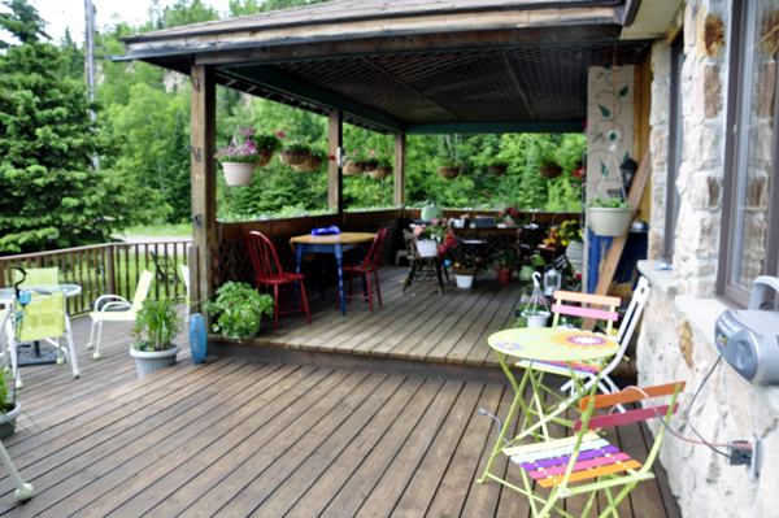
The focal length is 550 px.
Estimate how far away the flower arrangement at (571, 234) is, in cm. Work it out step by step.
Edge pixels: (567, 220), (567, 245)
Real span ≈ 27.9 cm
Span in the image = 245 - 220 = 25 px
Depth = focal length * real span / span in the image = 550 * 27.9 / 25 = 613.8 cm
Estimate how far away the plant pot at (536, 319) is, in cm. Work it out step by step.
Edge pixels: (526, 317), (549, 317)
Real span ≈ 17.9 cm
Span in the image = 549 - 526 = 23 px
Depth = focal length * real span / span in the image = 550 * 17.9 / 23 = 428.0 cm
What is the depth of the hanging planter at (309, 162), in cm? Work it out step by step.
Edge pixels: (292, 165), (321, 162)
Real span ≈ 33.1 cm
Span in the image = sqrt((321 - 292)^2 + (165 - 162)^2) = 29 px
Depth = focal length * real span / span in the image = 550 * 33.1 / 29 = 627.8 cm
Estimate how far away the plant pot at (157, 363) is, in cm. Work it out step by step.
Edge pixels: (129, 350), (179, 350)
Real span ≈ 39.4 cm
Span in the image = 179 - 129 = 50 px
Depth = focal length * real span / span in the image = 550 * 39.4 / 50 = 433.4 cm
